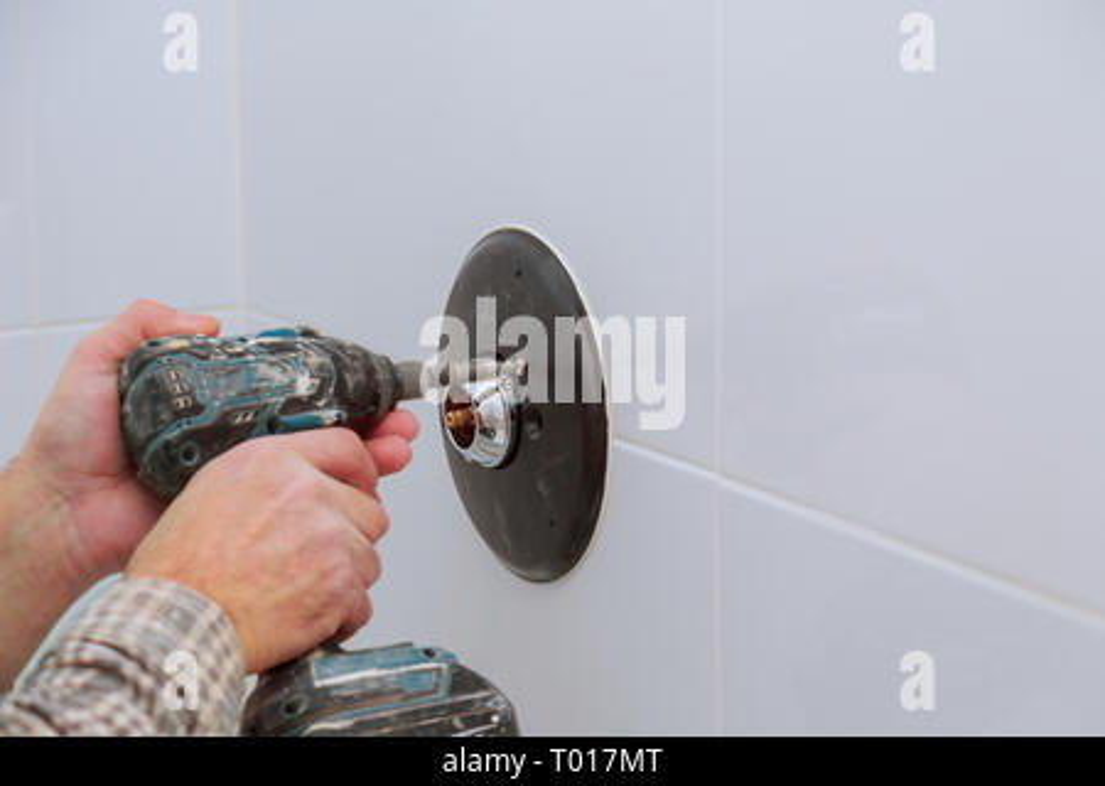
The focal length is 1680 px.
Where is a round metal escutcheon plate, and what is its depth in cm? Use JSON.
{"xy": [548, 421], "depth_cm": 84.3}
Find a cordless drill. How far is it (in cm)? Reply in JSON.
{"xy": [281, 401], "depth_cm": 81.9}
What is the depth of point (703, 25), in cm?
73.9
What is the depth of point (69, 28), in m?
1.15
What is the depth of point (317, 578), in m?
0.77
